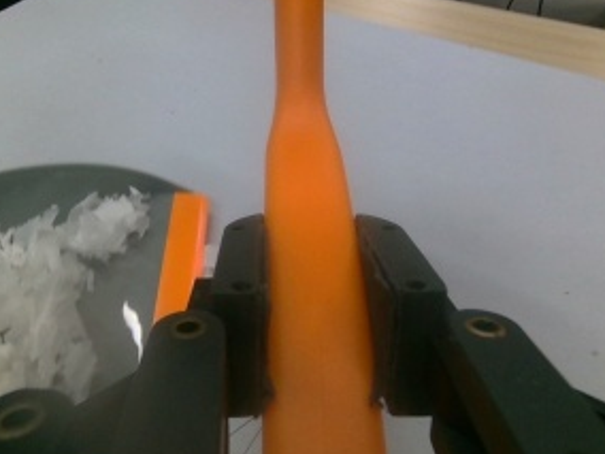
Q: Give me the depth of the spot at [337, 233]. Report lengths in cm. No need to be exact.
A: 11
Q: what depth is the spot at [450, 258] at
Report lengths in cm. No need to be exact.
A: 21
Q: Need the farther of the spot at [373, 92] and the spot at [356, 167] from the camera.
A: spot at [373, 92]
Q: dist the spot at [337, 233] to the spot at [373, 92] in cm? No need to be exact.
A: 21
Q: the camera and the spot at [486, 303] less than 10 cm apart? True or false?
A: False
Q: What's the camera's distance to the spot at [254, 114] in cm? No need to be exact.
A: 29
Q: What's the camera's distance to the spot at [522, 124] in cm? No need to be exact.
A: 27
